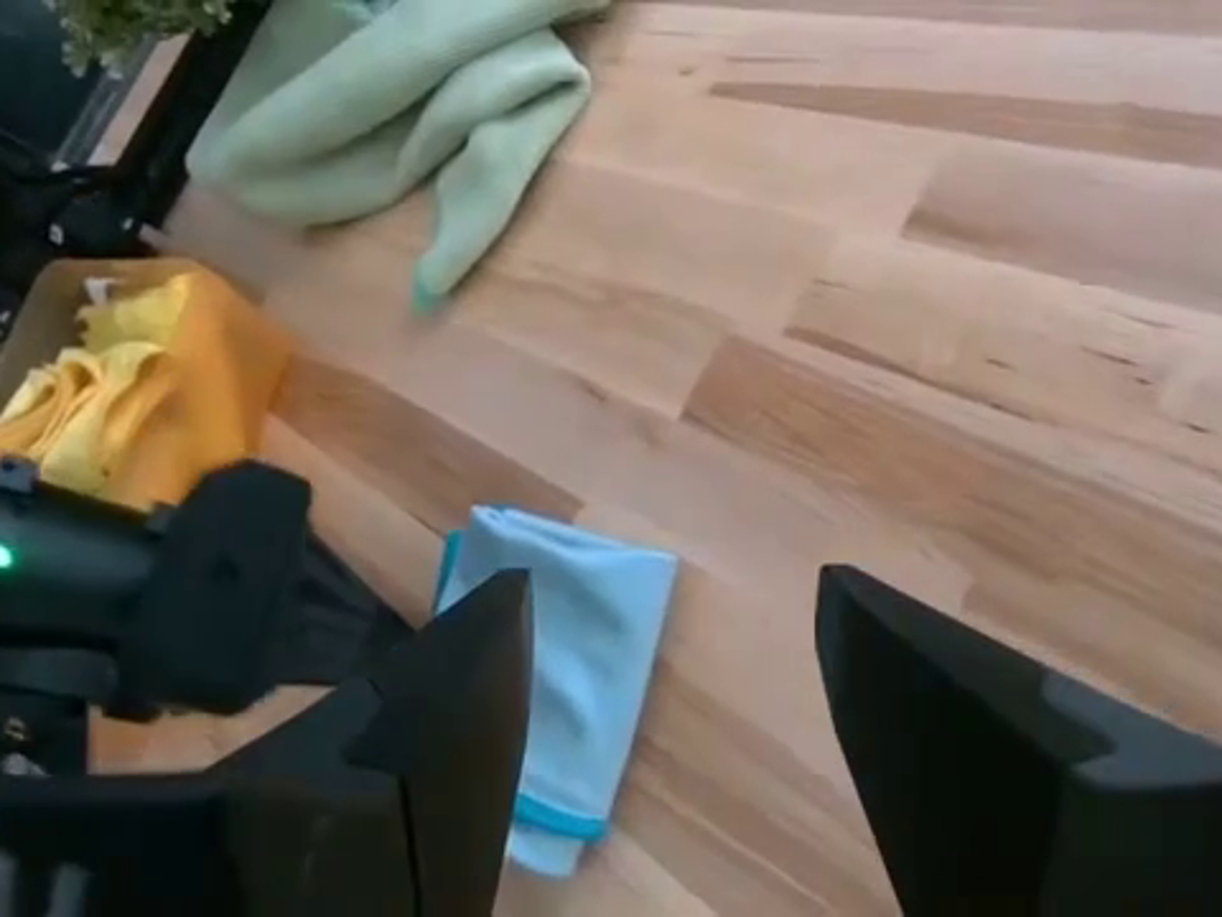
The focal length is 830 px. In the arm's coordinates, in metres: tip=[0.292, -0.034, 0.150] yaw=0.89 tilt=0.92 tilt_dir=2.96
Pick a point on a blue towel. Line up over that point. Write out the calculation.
Blue towel: pixel (579, 635)
Going straight down, the gripper lands at: (949, 722)
Offset right in the picture ≈ -0.108 m
Offset up in the picture ≈ 0.032 m
Picture right, in the arm's axes = (cos(yaw), sin(yaw)) = (cos(0.89), sin(0.89)) = (0.629, 0.777)
Picture up, in the arm's axes = (-sin(yaw), cos(yaw)) = (-0.777, 0.629)
Move = offset right × picture right + offset up × picture up = -0.108 × (0.629, 0.777) + 0.032 × (-0.777, 0.629) = (-0.093, -0.064) m
New position = tip + move = (0.292, -0.034) + (-0.093, -0.064) = (0.199, -0.098) m
Length of the move = √((-0.093)² + (-0.064)²) = 0.113 m
Lined up before moving (within 0.02 m)? 0.113 ≥ 0.02, so no
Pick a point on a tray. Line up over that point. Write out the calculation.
Tray: pixel (222, 383)
Going straight down, the gripper lands at: (949, 722)
Offset right in the picture ≈ -0.329 m
Offset up in the picture ≈ 0.189 m
Picture right, in the arm's axes = (cos(yaw), sin(yaw)) = (cos(0.89), sin(0.89)) = (0.629, 0.777)
Picture up, in the arm's axes = (-sin(yaw), cos(yaw)) = (-0.777, 0.629)
Move = offset right × picture right + offset up × picture up = -0.329 × (0.629, 0.777) + 0.189 × (-0.777, 0.629) = (-0.354, -0.137) m
New position = tip + move = (0.292, -0.034) + (-0.354, -0.137) = (-0.062, -0.171) m
Length of the move = √((-0.354)² + (-0.137)²) = 0.380 m
Lined up before moving (within 0.02 m)? 0.380 ≥ 0.02, so no
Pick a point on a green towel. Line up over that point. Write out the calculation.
Green towel: pixel (413, 103)
Going straight down, the gripper lands at: (949, 722)
Offset right in the picture ≈ -0.211 m
Offset up in the picture ≈ 0.324 m
Picture right, in the arm's axes = (cos(yaw), sin(yaw)) = (cos(0.89), sin(0.89)) = (0.629, 0.777)
Picture up, in the arm's axes = (-sin(yaw), cos(yaw)) = (-0.777, 0.629)
Move = offset right × picture right + offset up × picture up = -0.211 × (0.629, 0.777) + 0.324 × (-0.777, 0.629) = (-0.384, 0.040) m
New position = tip + move = (0.292, -0.034) + (-0.384, 0.040) = (-0.092, 0.006) m
Length of the move = √((-0.384)² + 0.040²) = 0.386 m
Lined up before moving (within 0.02 m)? 0.386 ≥ 0.02, so no
